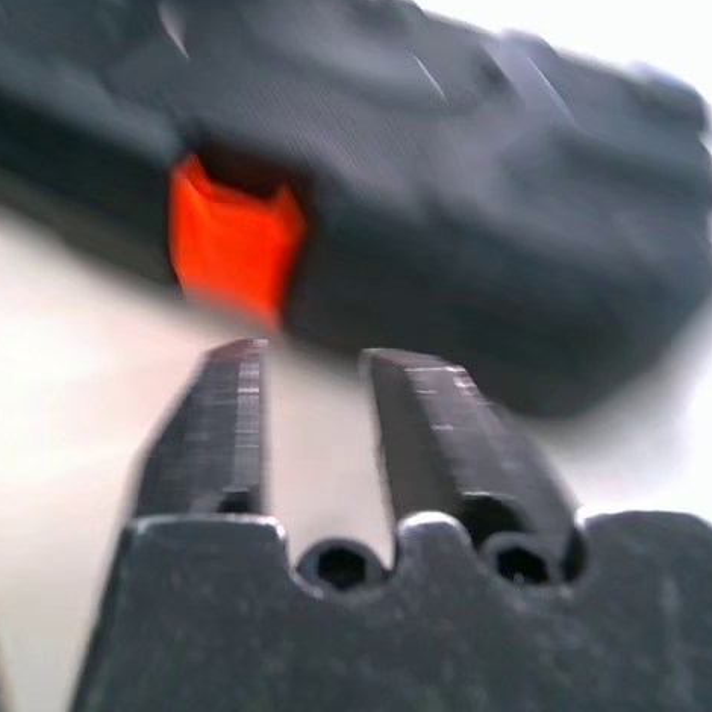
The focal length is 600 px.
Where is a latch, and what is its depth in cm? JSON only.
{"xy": [234, 235], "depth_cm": 14.5}
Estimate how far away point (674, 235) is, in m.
0.130
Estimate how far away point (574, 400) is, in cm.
14.0
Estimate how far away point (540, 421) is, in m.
0.149
